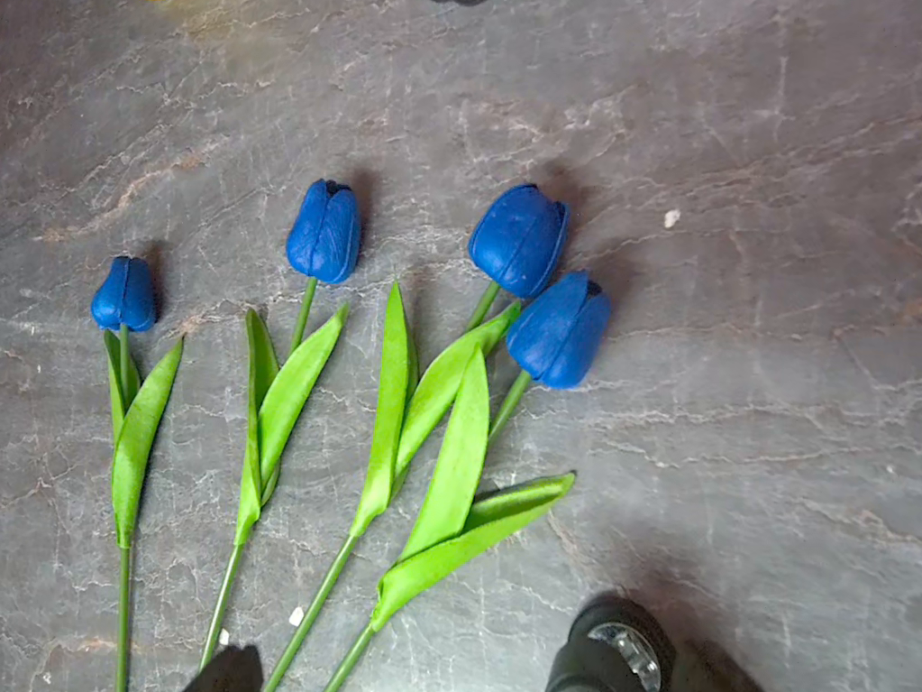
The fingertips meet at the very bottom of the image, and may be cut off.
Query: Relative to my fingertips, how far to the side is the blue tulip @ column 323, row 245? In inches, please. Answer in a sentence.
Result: Measured left/right from the fingertips, the blue tulip @ column 323, row 245 sits 2.6 inches to the left.
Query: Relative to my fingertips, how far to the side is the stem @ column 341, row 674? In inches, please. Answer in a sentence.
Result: Measured left/right from the fingertips, the stem @ column 341, row 674 sits 2.1 inches to the left.
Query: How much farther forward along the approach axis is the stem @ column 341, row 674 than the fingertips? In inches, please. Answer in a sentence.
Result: The remaining forward travel before the fingers are even with the stem @ column 341, row 674 is 4.5 inches.
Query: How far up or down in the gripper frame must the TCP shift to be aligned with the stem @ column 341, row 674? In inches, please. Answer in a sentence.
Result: The gripper's vertical error to the stem @ column 341, row 674, expressed in its own frame, is 6.2 inches down.
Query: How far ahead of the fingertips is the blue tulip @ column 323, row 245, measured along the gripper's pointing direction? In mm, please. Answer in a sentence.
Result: Only counting the approach direction, the blue tulip @ column 323, row 245 is forward of the fingertip plane by 211 millimetres.
